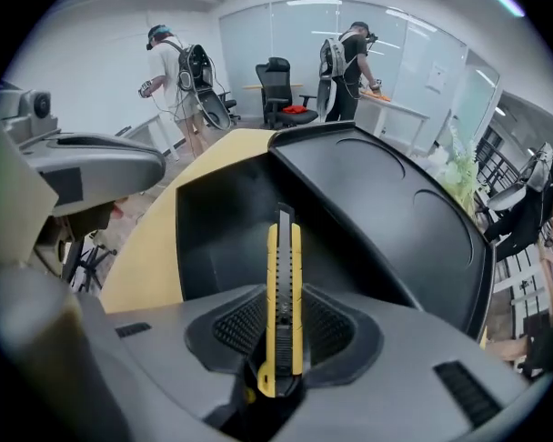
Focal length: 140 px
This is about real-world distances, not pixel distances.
How far from the point at (271, 126) is the point at (395, 127)? Use a full sentence.
Taking depth into account, the point at (395, 127) and the point at (271, 126) are 2.37 meters apart.

Which is nearer in depth, the point at (281, 117) or the point at (271, 126)? Use a full sentence.
In the comparison between the point at (281, 117) and the point at (271, 126), the closer to the camera is the point at (281, 117).

The point at (180, 163): more than 3 meters from the lens or not?
no

In the actual world, the point at (164, 150) is how far from the point at (251, 125)? Use a full sentence.
Between the point at (164, 150) and the point at (251, 125), the distance is 1.71 meters.

Quick sanity check: the point at (395, 127) more than 1 meter out from the camera?
yes

Q: distance between the point at (180, 163) and the point at (168, 132)? Use a full sentence.
A straight line from the point at (180, 163) to the point at (168, 132) would be 0.84 meters long.

For this image, determine the depth of the point at (168, 132). Use a full sentence.
From the lens, the point at (168, 132) is about 1.88 meters away.

Tell me how far into the scene the point at (251, 125) sits, measured from the camera. Use a full sentence.
The photo places the point at (251, 125) at a depth of 2.43 meters.

